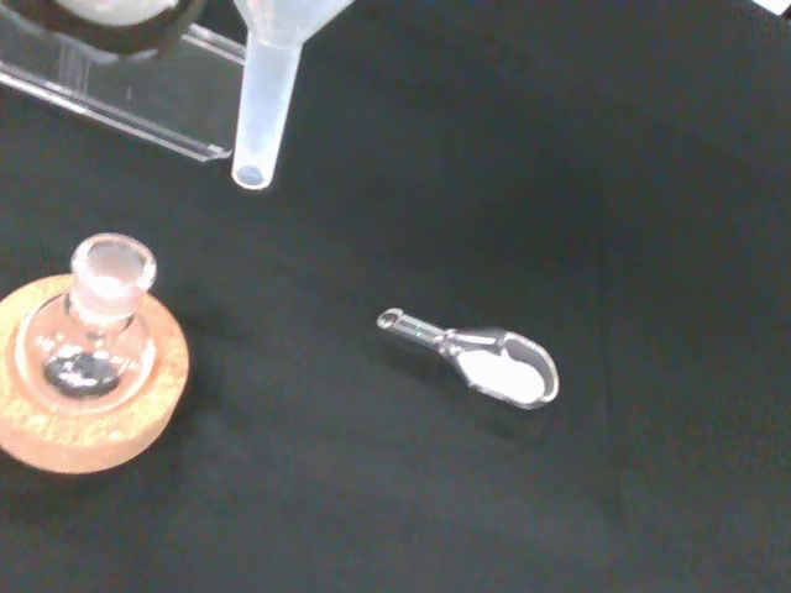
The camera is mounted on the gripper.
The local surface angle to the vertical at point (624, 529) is 90°.
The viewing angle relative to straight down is 41°.
